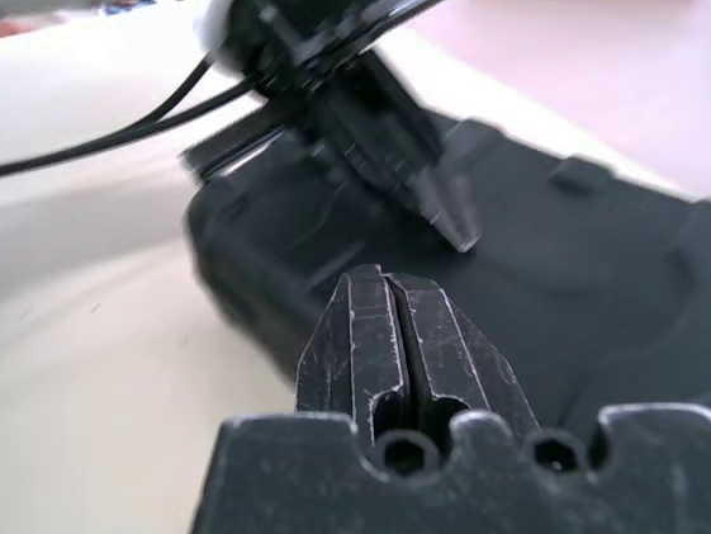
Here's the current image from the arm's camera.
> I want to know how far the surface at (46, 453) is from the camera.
19.2 centimeters
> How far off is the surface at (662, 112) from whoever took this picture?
35.0 centimeters
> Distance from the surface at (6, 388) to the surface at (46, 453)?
4.3 centimeters
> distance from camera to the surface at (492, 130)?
22.1 centimeters
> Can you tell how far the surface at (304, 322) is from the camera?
15.5 centimeters
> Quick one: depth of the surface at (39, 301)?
24.9 centimeters
